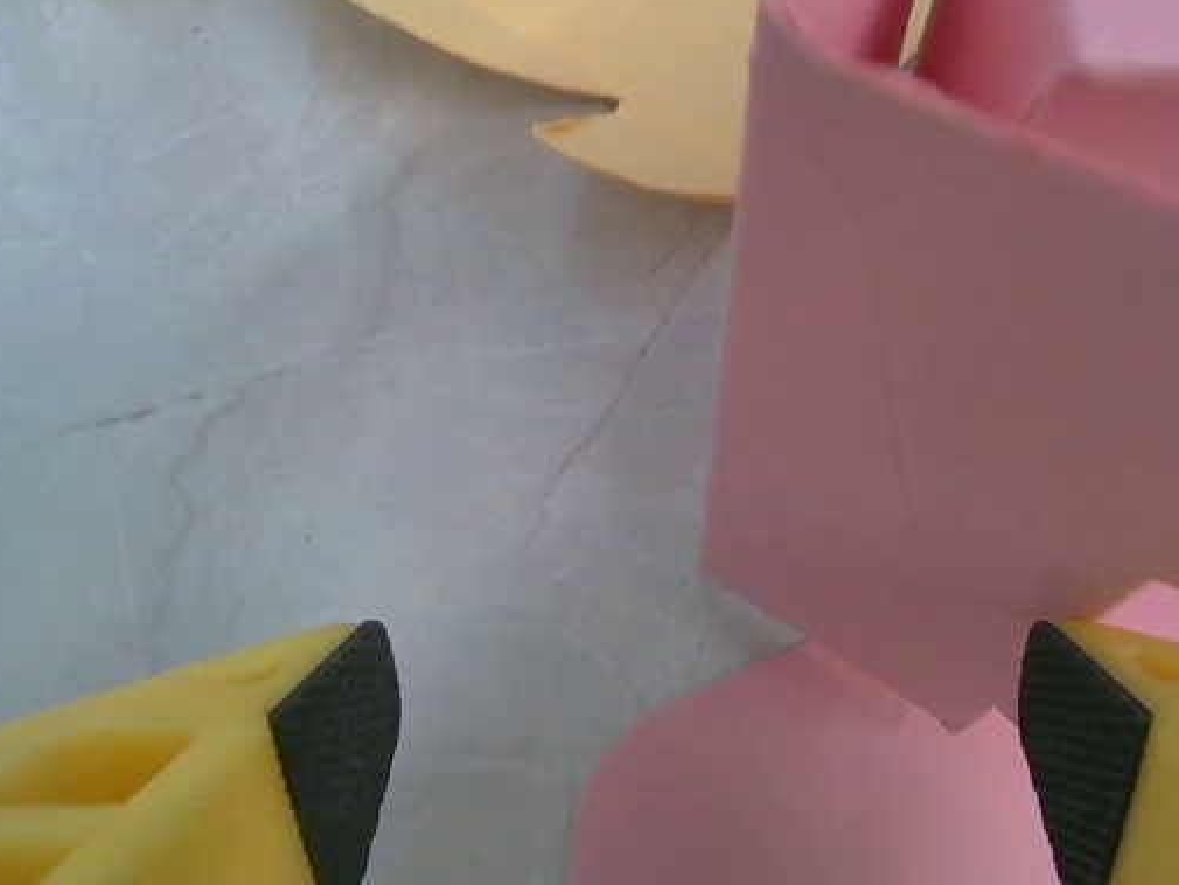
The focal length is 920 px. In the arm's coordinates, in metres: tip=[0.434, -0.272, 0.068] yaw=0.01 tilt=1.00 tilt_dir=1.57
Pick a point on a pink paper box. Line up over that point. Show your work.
Pink paper box: at (1026, 388)
Where the gripper would land: (700, 737)
Gap right in the picture ≈ 0.024 m
Gap up in the picture ≈ 0.015 m
Picture right, in the arm's axes = (cos(yaw), sin(yaw)) = (cos(0.01), sin(0.01)) = (1.000, 0.010)
Picture up, in the arm's axes = (-sin(yaw), cos(yaw)) = (-0.010, 1.000)
Move = gap right · picture right + gap up · picture up = 0.024 · (1.000, 0.010) + 0.015 · (-0.010, 1.000) = (0.024, 0.015) m
Target = tip + move = (0.434, -0.272) + (0.024, 0.015) = (0.458, -0.257) m
Length of the move = √(0.024² + 0.015²) = 0.028 m
Lined up to begin with (within 0.02 m)? 0.028 ≥ 0.02, so no
